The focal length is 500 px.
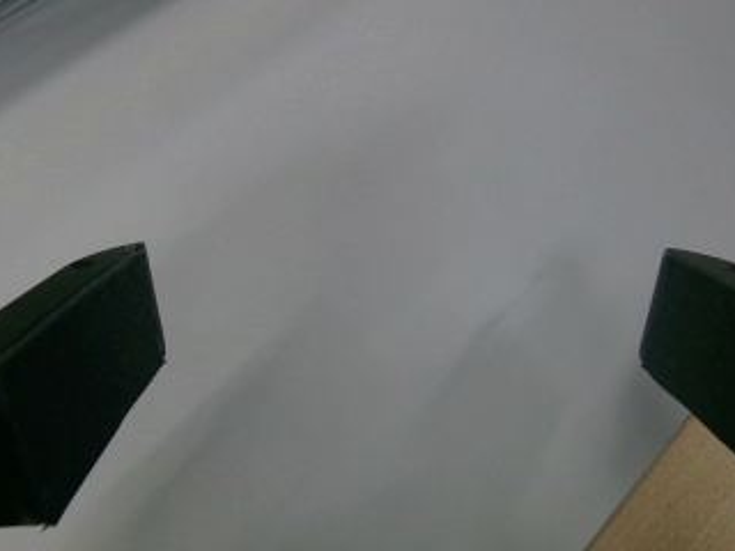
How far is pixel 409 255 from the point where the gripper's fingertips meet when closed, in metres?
0.022

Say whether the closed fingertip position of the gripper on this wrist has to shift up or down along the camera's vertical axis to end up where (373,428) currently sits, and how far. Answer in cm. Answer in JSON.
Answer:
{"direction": "down", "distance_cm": 3.3}

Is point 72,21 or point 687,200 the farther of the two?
point 72,21

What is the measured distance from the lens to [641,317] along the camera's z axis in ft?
0.398

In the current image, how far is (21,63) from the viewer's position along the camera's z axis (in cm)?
17.4

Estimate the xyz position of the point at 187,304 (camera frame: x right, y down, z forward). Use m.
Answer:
(-0.047, 0.007, 0.130)

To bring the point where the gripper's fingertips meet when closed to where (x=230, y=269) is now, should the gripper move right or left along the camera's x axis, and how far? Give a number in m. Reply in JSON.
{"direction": "left", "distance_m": 0.047}

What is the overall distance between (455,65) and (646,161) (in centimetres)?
6.5

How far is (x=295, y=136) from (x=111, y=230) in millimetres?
60

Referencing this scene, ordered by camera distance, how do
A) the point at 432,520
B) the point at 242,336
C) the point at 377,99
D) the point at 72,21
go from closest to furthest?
the point at 432,520 < the point at 242,336 < the point at 377,99 < the point at 72,21

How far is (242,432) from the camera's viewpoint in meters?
0.115

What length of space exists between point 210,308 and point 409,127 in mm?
79

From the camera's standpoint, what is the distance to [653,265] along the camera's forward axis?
0.127 m

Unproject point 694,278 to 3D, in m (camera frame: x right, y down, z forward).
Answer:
(0.052, 0.001, 0.079)

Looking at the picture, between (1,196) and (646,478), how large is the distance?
0.189 meters

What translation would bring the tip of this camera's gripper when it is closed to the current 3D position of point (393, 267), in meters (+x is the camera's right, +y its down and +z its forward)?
(-0.003, -0.004, 0.020)

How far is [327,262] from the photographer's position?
0.436ft

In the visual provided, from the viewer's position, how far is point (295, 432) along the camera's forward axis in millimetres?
115

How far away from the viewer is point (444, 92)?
15.6 centimetres

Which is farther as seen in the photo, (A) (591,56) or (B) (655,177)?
(A) (591,56)

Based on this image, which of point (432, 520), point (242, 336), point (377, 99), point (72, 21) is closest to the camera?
point (432, 520)

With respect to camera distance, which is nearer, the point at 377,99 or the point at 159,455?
the point at 159,455

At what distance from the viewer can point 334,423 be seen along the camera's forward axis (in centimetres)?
11.5

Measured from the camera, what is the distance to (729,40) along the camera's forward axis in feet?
0.518

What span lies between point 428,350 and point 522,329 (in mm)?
24

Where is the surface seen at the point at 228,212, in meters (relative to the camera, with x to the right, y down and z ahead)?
(-0.040, -0.018, 0.142)

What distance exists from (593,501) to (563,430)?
0.050 feet
